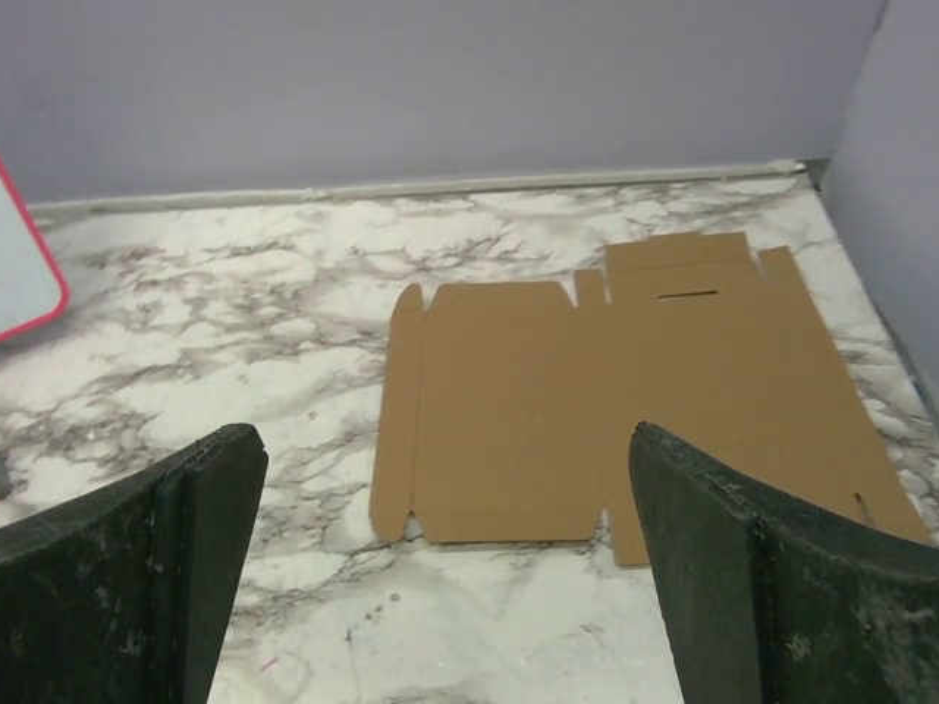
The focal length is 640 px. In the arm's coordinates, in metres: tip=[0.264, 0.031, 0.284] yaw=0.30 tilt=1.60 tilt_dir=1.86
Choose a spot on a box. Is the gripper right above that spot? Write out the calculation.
Box: pixel (688, 348)
Spot straight below the gripper: below the picture
Error right in the picture ≈ 0.157 m
Error up in the picture ≈ 0.258 m
Picture right, in the arm's axes = (cos(yaw), sin(yaw)) = (cos(0.30), sin(0.30)) = (0.955, 0.296)
Picture up, in the arm's axes = (-sin(yaw), cos(yaw)) = (-0.296, 0.955)
Move = error right × picture right + error up × picture up = 0.157 × (0.955, 0.296) + 0.258 × (-0.296, 0.955) = (0.074, 0.293) m
Goal = tip + move = (0.264, 0.031) + (0.074, 0.293) = (0.338, 0.324) m
Distance to move = √(0.074² + 0.293²) = 0.302 m
Lined up (within 0.02 m)? 0.302 ≥ 0.02, so no
